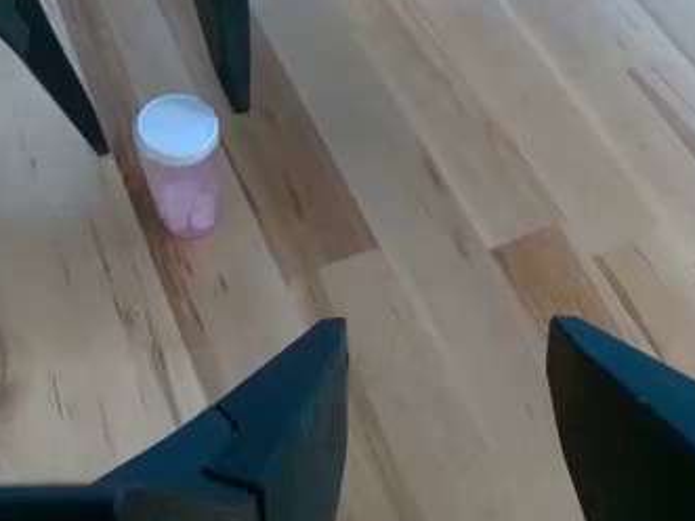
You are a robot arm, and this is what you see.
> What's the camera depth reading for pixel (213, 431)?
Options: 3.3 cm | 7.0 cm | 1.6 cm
7.0 cm
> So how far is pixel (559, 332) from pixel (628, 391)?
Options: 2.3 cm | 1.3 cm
2.3 cm
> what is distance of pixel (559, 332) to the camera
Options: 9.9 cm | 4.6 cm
9.9 cm
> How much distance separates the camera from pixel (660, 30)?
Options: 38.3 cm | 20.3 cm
38.3 cm
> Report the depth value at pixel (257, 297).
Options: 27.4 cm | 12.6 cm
27.4 cm
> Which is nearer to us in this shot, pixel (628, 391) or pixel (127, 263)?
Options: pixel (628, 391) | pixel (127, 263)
pixel (628, 391)
